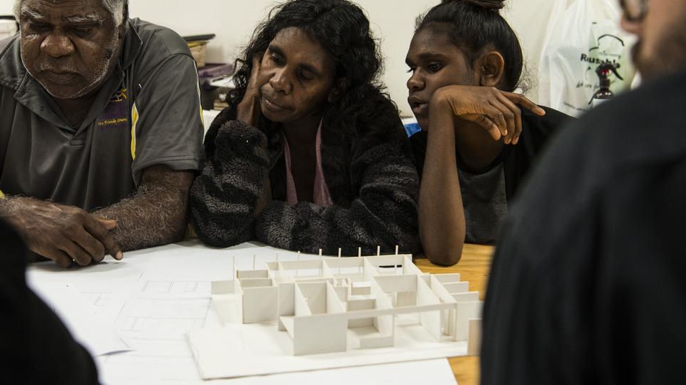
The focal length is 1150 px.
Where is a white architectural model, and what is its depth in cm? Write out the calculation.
Pixel: (341, 312)
Edges: (190, 336), (481, 303)
Apparent span = √((481 - 190)² + (336 - 303)²) = 293 px
Actual span ≈ 52.7 cm
Depth = focal length · actual span / apparent span = 1150 · 52.7 / 293 = 206.8 cm
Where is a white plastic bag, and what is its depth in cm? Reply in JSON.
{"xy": [582, 49], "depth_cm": 325.3}
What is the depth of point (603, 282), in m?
1.378
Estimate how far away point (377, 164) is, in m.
2.472
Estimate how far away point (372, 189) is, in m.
2.425
